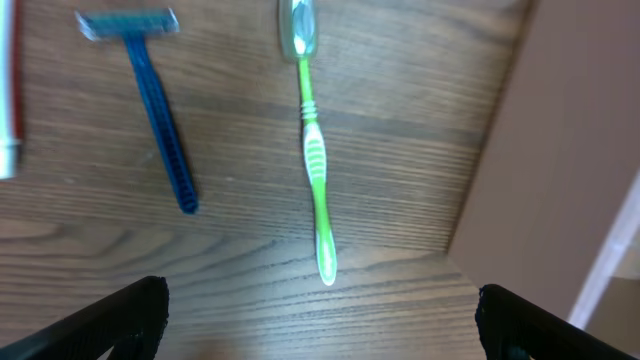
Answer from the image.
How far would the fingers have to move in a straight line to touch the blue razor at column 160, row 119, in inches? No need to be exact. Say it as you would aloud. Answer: Six inches
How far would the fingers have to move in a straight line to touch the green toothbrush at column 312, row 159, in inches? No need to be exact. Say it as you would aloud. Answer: Four inches
